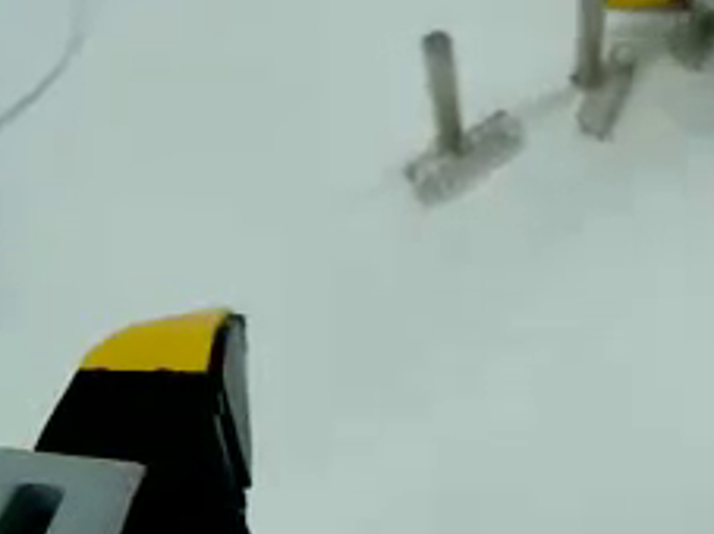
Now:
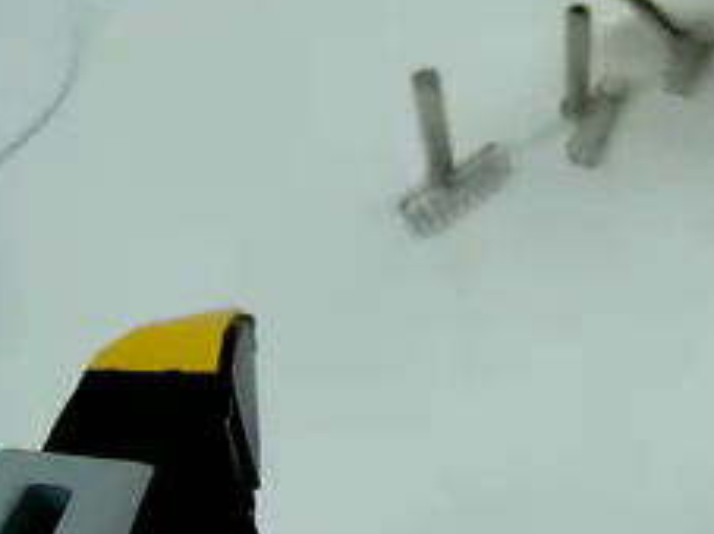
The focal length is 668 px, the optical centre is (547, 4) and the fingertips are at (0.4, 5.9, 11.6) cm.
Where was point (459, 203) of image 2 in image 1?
[468, 171]
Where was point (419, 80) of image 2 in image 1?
[430, 42]
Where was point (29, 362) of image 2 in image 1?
[28, 331]
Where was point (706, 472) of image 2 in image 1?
[710, 456]
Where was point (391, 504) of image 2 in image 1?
[389, 481]
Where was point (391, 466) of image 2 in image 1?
[390, 441]
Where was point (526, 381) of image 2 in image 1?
[532, 356]
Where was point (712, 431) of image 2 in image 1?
out of view
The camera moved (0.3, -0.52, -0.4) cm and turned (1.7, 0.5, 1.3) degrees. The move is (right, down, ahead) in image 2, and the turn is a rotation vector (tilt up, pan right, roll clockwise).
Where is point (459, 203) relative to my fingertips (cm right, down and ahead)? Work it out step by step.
Match in image 1: (468, 171)
Lens distortion: small
Without the rotation = (468, 171) rotated by (-1.7, -0.5, -1.3) degrees = (466, 194)
Parallax in y = 194 - 203 = -9 px, too small to triangulate
Estimated depth ≈ 27.4 cm
Right of the camera ≈ -3.8 cm
Down from the camera ≈ 8.5 cm
Offset = (right, down, depth) - fingertips = (-3.8, 8.5, 27.4) - (0.4, 5.9, 11.6) = (-4.2, 2.6, 15.8) cm
Between the fingers? no
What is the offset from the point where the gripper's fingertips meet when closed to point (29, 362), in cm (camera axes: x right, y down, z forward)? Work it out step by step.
Match in image 1: (28, 331)
Lens distortion: too large to triangulate
Estimated depth ≈ 18.2 cm
Right of the camera ≈ -21.3 cm
Down from the camera ≈ 14.8 cm
Offset = (right, down, depth) - fingertips = (-21.3, 14.8, 18.2) - (0.4, 5.9, 11.6) = (-21.7, 8.9, 6.6) cm
Between the fingers? no
